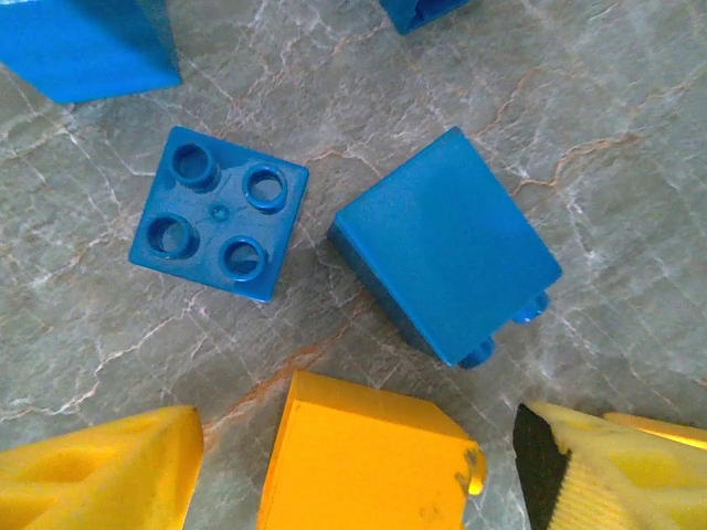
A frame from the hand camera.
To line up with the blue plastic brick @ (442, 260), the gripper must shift right.
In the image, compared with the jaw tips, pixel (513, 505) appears lower.
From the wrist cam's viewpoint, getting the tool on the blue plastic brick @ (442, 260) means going up.
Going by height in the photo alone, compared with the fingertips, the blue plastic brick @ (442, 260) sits higher.
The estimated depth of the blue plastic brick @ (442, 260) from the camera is 3 in.
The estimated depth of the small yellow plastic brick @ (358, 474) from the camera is 3 in.
